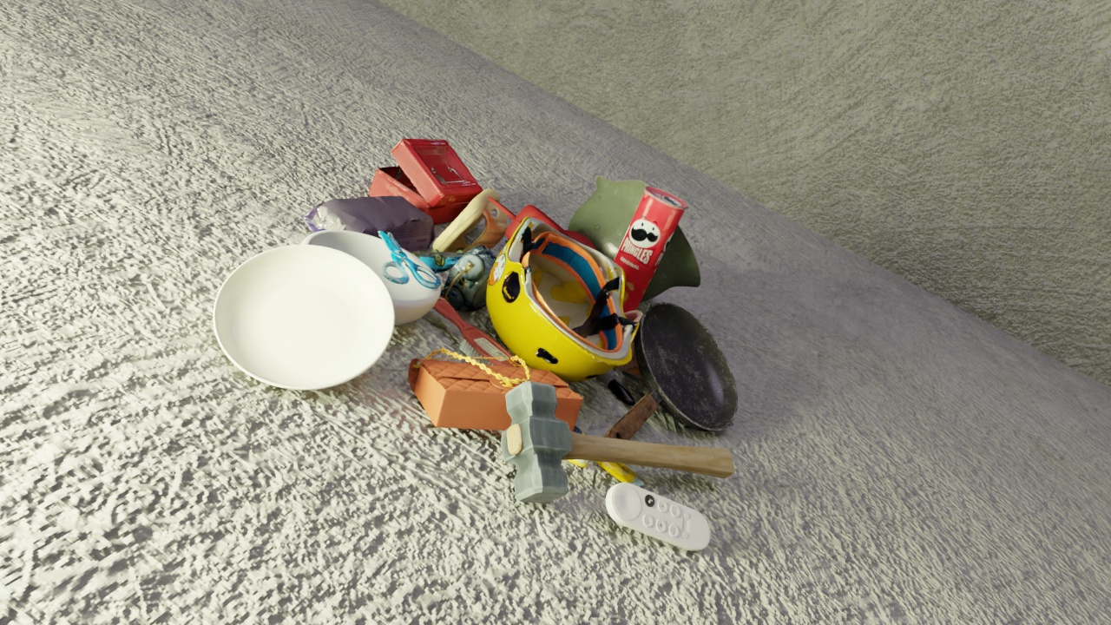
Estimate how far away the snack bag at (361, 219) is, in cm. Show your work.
Edge pixels: (309, 212), (433, 237)
True size across the line of sight ≈ 18.8 cm
Apparent size = √((433 - 309)² + (237 - 212)²) = 126 px
Focal length ≈ 800 px
Distance = focal length × true size / apparent size = 800 × 18.8 / 126 = 119.4 cm
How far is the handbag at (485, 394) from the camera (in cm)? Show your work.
Edge pixels: (413, 393), (582, 397)
True size across the line of sight ≈ 19.3 cm
Apparent size = √((582 - 413)² + (397 - 393)²) = 169 px
Distance = focal length × true size / apparent size = 800 × 19.3 / 169 = 91.4 cm
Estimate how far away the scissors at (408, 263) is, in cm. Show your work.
Edge pixels: (378, 232), (438, 287)
True size across the line of sight ≈ 10.4 cm
Apparent size = √((438 - 378)² + (287 - 232)²) = 81 px
Distance = focal length × true size / apparent size = 800 × 10.4 / 81 = 102.7 cm
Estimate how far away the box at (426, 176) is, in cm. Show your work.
Edge pixels: (391, 150), (482, 189)
True size across the line of sight ≈ 17.2 cm
Apparent size = √((482 - 391)² + (189 - 150)²) = 99 px
Distance = focal length × true size / apparent size = 800 × 17.2 / 99 = 139.0 cm
